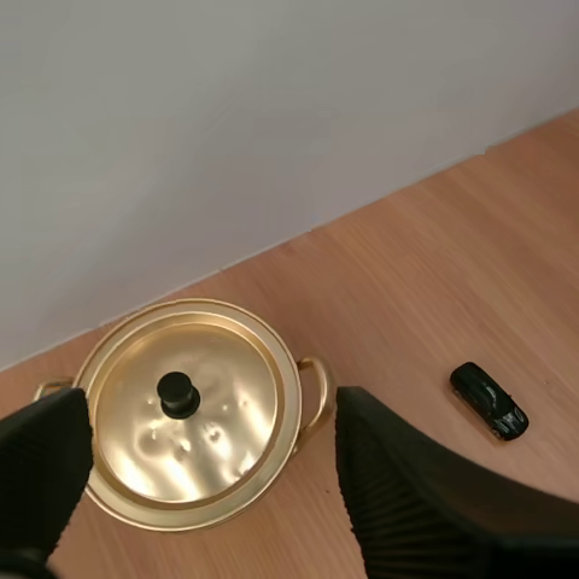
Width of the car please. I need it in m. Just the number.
0.03
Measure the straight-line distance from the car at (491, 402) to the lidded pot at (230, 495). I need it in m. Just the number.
0.22
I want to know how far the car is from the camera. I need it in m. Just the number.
0.38
